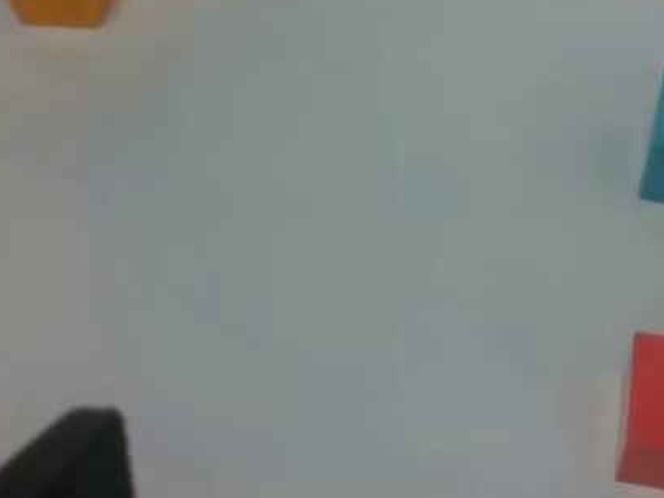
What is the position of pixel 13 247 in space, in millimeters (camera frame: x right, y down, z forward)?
(-130, -1, 425)

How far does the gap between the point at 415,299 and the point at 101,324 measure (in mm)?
122

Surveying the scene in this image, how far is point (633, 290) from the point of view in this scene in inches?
15.15

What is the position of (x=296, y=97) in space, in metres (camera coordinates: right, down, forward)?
(-0.016, -0.069, 0.456)

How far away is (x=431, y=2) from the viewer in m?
0.483

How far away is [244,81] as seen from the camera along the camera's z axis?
18.32 inches

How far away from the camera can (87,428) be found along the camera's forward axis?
0.112m

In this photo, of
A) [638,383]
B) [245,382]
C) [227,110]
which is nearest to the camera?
[638,383]

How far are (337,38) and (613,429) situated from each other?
226 mm

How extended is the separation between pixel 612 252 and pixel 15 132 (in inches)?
10.49

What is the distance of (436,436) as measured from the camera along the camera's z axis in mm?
361

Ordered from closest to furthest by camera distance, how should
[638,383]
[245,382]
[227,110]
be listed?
1. [638,383]
2. [245,382]
3. [227,110]

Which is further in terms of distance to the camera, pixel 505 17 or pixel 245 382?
pixel 505 17

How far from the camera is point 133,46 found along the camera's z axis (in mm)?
484

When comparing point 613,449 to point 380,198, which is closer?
point 613,449

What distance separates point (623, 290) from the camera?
38.5 centimetres

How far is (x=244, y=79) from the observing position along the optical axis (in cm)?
46.6

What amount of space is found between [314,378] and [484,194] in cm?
10.7

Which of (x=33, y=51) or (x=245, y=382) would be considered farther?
(x=33, y=51)

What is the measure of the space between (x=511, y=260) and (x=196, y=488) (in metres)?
0.147

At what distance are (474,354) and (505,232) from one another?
2.23 inches

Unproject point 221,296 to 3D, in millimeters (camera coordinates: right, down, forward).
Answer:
(-44, 19, 402)

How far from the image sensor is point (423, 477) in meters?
0.354
